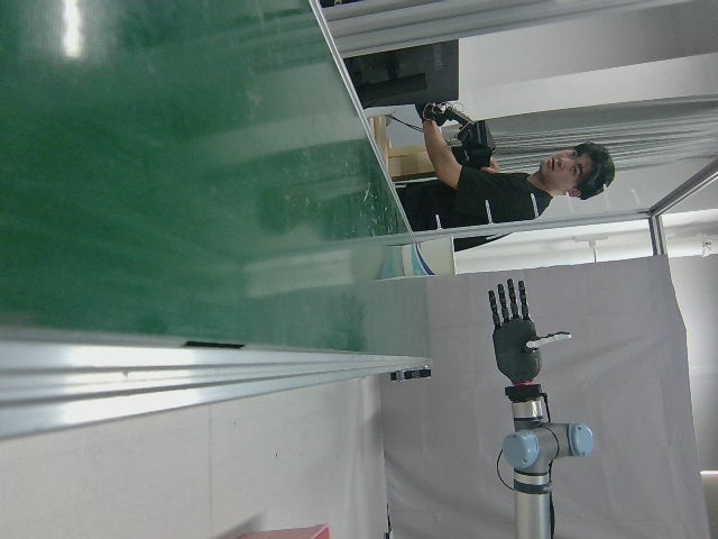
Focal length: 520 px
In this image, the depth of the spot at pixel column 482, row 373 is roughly 1.67 meters.
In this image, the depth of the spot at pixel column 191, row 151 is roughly 0.18 meters.
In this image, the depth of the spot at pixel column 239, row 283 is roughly 0.20 meters.
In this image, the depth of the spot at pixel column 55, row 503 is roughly 0.36 meters.
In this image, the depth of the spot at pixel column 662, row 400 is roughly 1.55 meters.
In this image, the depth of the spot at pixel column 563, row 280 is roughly 1.66 meters.
